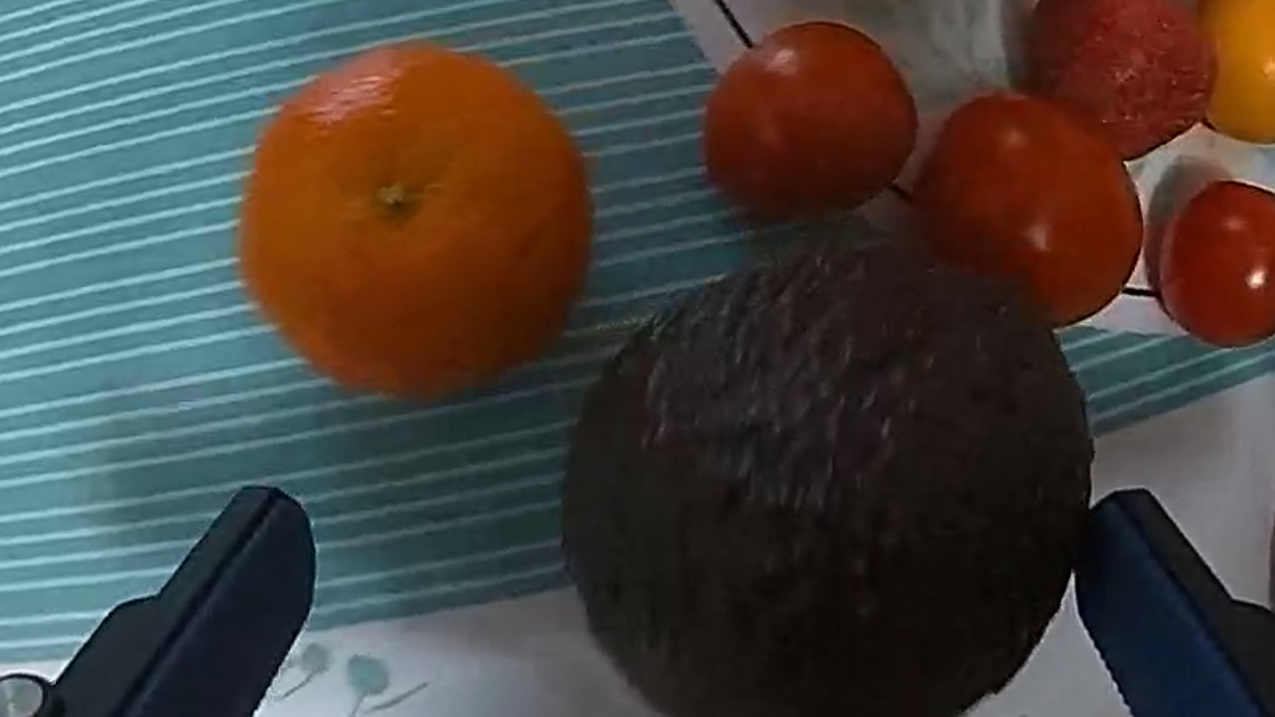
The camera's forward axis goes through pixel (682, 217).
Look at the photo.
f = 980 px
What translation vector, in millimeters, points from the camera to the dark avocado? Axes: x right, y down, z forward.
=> (13, 25, 86)
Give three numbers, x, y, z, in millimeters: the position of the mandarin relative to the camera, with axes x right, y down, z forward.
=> (-30, -2, 109)
